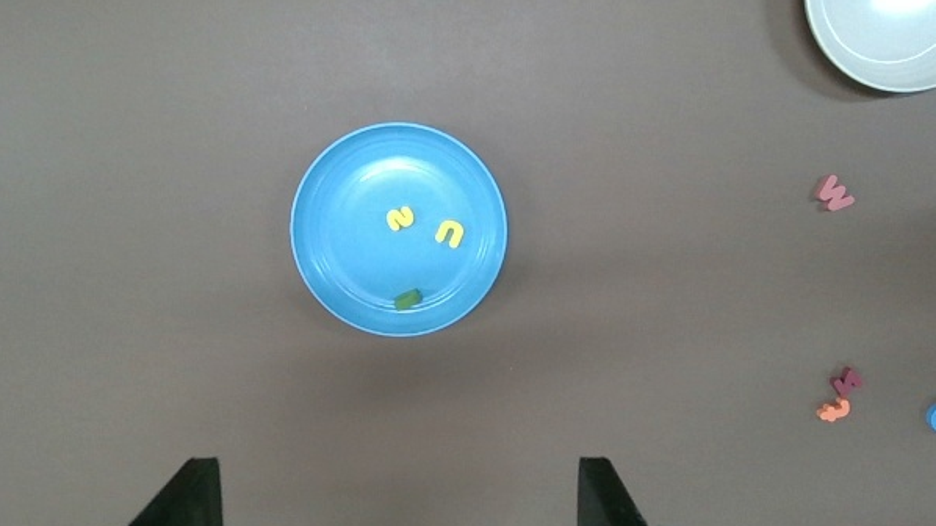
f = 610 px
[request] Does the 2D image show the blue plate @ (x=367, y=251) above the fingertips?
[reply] Yes.
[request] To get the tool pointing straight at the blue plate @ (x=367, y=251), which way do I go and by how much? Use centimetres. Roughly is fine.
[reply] Left by 6 cm; up by 2 cm.
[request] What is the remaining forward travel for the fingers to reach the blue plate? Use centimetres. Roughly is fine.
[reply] 41 cm.
